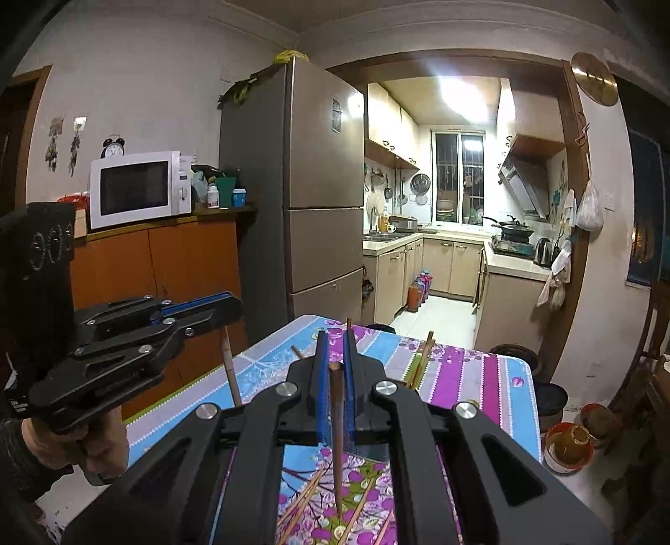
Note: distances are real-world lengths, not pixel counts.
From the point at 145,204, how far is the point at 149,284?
11.09 inches

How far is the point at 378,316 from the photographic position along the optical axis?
2.042m

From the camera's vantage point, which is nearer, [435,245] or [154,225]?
[154,225]

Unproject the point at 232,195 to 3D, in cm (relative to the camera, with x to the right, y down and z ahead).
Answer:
(-43.1, -34.0, 97.3)

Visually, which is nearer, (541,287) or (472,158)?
(541,287)

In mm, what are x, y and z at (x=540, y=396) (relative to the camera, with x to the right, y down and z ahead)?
(1168, 679, 998)

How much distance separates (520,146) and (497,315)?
1.226 m

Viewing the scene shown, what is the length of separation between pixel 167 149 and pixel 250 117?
1.467 ft

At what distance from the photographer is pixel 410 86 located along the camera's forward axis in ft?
6.191

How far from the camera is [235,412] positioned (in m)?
0.068

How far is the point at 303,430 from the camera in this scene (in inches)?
2.48

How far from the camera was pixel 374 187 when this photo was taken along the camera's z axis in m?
2.825

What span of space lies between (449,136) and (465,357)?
3382 millimetres

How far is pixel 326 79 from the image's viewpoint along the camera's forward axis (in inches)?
36.67

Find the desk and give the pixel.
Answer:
(473, 372)

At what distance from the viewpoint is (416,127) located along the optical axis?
2855 millimetres

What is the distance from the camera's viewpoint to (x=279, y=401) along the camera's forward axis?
0.070m

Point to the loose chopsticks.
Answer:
(297, 515)

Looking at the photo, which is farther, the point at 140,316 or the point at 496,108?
the point at 496,108
